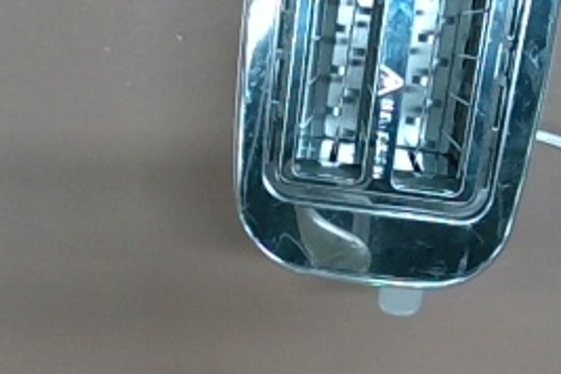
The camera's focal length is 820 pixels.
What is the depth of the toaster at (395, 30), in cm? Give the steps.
Actual span ≈ 15.3 cm
Edges: (244, 12), (551, 50)
Apparent span = √((551 − 244)² + (50 − 12)²) = 309 px
Depth = focal length × actual span ÷ apparent span = 820 × 15.3 ÷ 309 = 40.6 cm
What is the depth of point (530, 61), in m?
0.40
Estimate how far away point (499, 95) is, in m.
0.41
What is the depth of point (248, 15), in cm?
40.8
